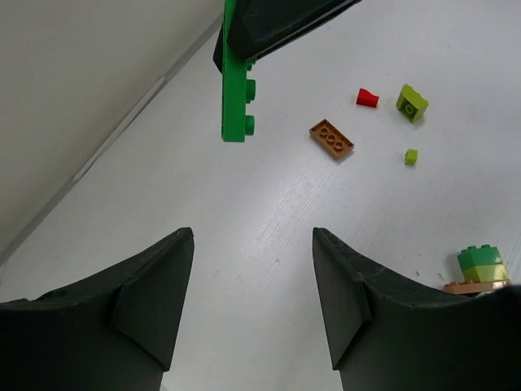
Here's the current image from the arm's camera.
Where does the green brick at x=473, y=257 sit, left or right, with respect to the gripper?
right
How far the fingers are from the red lego at x=366, y=98?
around 41.7 centimetres
Would the gripper still be short of the green brick at x=473, y=257 after advancing 20 centimetres in the direction it points? Write 1 for yes and 0 for no.
0
